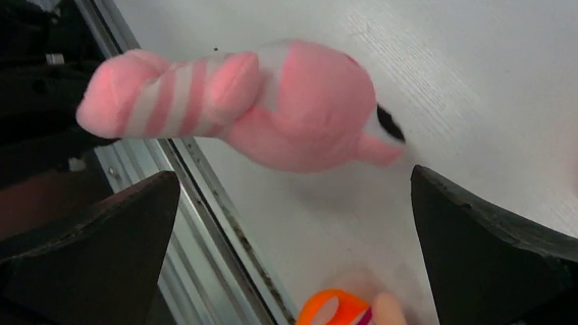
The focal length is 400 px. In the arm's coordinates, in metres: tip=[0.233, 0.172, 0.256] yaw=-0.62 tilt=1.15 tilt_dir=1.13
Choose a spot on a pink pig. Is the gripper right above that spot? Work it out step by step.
Pink pig: pixel (293, 104)
Where the gripper would land: (404, 204)
Gap right in the picture ≈ -0.023 m
Gap up in the picture ≈ 0.044 m
Picture right, in the arm's axes = (cos(yaw), sin(yaw)) = (cos(-0.62), sin(-0.62)) = (0.814, -0.581)
Picture up, in the arm's axes = (-sin(yaw), cos(yaw)) = (0.581, 0.814)
Move = gap right · picture right + gap up · picture up = -0.023 · (0.814, -0.581) + 0.044 · (0.581, 0.814) = (0.007, 0.049) m
New position = tip + move = (0.233, 0.172) + (0.007, 0.049) = (0.240, 0.221) m
Length of the move = √(0.007² + 0.049²) = 0.049 m
Lined up (within 0.02 m)? 0.049 ≥ 0.02, so no
